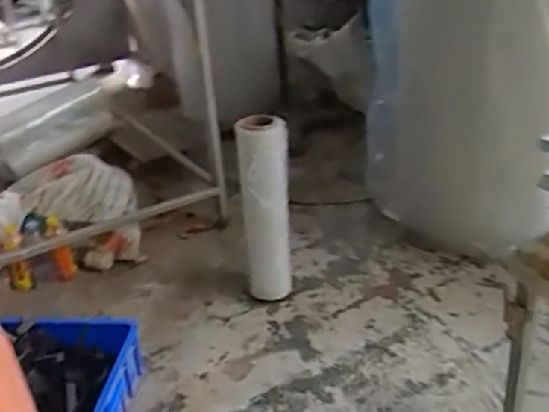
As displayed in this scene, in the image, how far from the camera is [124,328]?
138.5cm

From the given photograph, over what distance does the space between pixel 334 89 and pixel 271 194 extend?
112.2cm

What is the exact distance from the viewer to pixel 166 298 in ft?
5.703

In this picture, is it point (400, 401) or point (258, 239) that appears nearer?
point (400, 401)

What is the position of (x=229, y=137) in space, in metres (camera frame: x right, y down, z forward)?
(-0.171, -0.259, 2.260)

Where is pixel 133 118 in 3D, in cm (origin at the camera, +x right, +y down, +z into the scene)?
(-59.3, -36.9, 250.6)

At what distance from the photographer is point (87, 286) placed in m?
1.805

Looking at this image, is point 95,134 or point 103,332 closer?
point 103,332

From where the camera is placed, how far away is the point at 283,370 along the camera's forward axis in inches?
55.89

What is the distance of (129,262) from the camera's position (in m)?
1.836

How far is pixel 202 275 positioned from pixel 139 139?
82.8 centimetres

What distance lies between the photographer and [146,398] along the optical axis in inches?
53.84

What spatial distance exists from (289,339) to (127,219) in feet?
2.243

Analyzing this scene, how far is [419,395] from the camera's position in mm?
1321

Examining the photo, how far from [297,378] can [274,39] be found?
1.600 m

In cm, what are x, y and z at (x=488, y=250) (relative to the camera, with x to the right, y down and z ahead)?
(59.8, 12.4, 167.2)

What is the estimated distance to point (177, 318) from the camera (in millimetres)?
1711

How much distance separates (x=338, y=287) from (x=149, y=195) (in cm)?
98.6

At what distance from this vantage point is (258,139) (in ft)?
4.729

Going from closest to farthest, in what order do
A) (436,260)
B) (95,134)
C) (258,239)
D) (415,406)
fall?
(415,406) → (258,239) → (436,260) → (95,134)

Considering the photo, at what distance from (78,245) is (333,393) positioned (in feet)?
3.021

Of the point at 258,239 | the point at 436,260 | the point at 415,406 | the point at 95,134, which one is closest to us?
the point at 415,406

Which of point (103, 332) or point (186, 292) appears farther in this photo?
point (186, 292)
